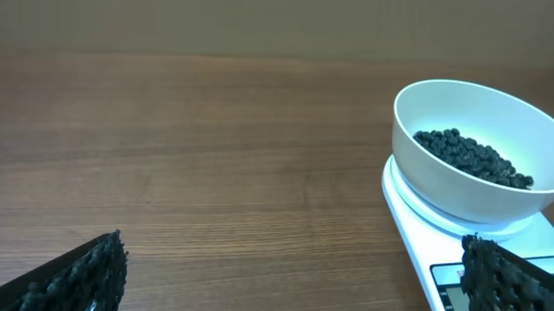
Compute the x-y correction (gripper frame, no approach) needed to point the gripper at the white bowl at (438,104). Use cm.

15.1 cm right, 8.1 cm down

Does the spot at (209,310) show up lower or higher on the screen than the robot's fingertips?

lower

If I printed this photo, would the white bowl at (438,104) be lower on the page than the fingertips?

no

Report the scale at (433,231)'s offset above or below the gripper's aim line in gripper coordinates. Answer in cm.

15.3 cm down

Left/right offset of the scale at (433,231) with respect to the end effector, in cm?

11.7 cm right

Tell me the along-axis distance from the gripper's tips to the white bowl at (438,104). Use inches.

11.9 in

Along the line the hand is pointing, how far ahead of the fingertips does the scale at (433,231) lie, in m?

0.179 m

